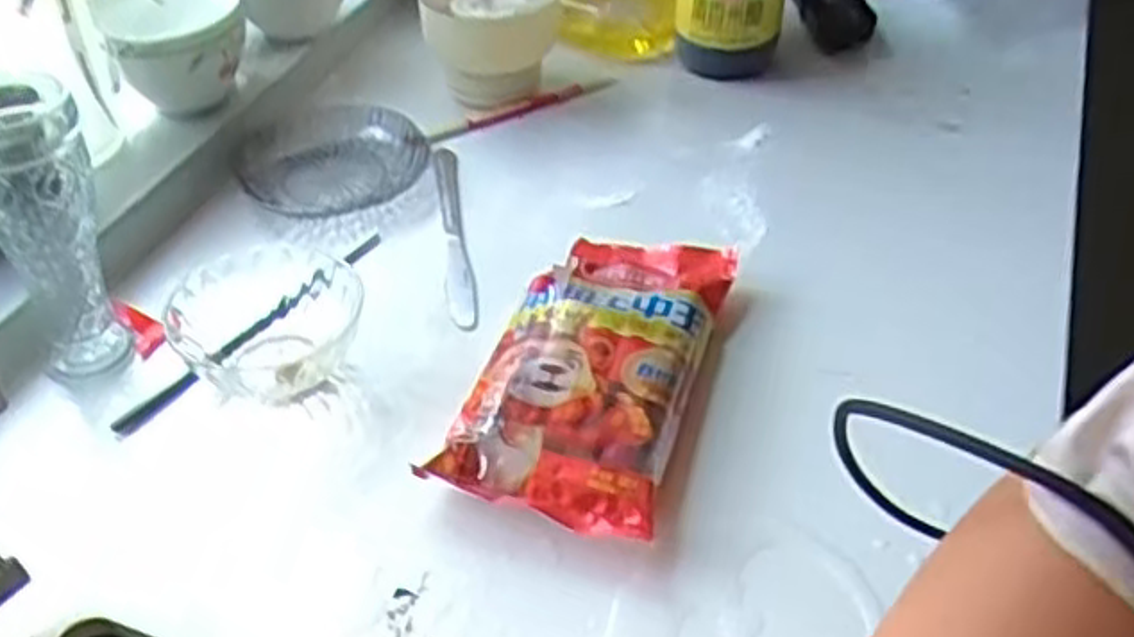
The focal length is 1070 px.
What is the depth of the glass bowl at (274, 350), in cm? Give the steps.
Edges: (164, 316), (361, 316)
Physical span ≈ 12.0 cm
Apparent span = 361 - 164 = 197 px
Depth = focal length × physical span / apparent span = 1070 × 12.0 / 197 = 65.2 cm
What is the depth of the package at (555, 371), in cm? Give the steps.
Edges: (677, 244), (583, 535)
Physical span ≈ 17.8 cm
Apparent span = √((677 - 583)² + (535 - 244)²) = 306 px
Depth = focal length × physical span / apparent span = 1070 × 17.8 / 306 = 62.2 cm
